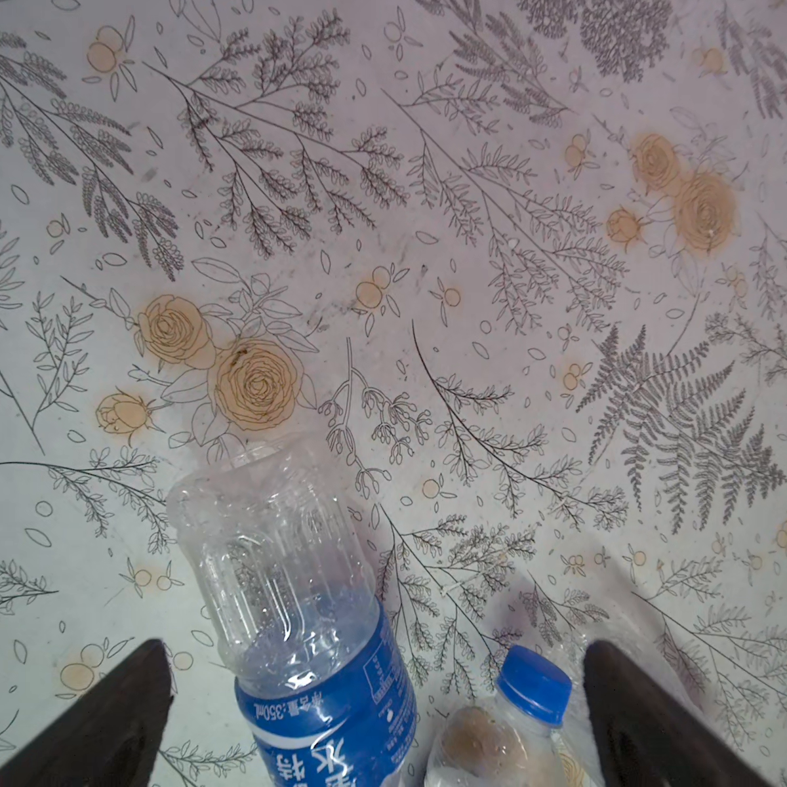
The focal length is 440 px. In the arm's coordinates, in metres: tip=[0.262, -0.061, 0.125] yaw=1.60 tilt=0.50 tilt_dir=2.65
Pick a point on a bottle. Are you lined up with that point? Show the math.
Bottle: pixel (268, 542)
Spot straight below the gripper: (318, 513)
Error right in the image ~ -0.023 m
Error up in the image ~ -0.012 m
Image right, in the arm's axes = (cos(yaw), sin(yaw)) = (cos(1.60), sin(1.60)) = (-0.029, 1.000)
Image up, in the arm's axes = (-sin(yaw), cos(yaw)) = (-1.000, -0.029)
Move = error right * image right + error up * image up = -0.023 * (-0.029, 1.000) + (-0.012) * (-1.000, -0.029) = (0.013, -0.023) m
Target = tip + move = (0.262, -0.061) + (0.013, -0.023) = (0.275, -0.084) m
Length of the move = sqrt(0.013**2 + (-0.023)**2) = 0.026 m
Lined up (within 0.02 m)? 0.026 >= 0.02, so no
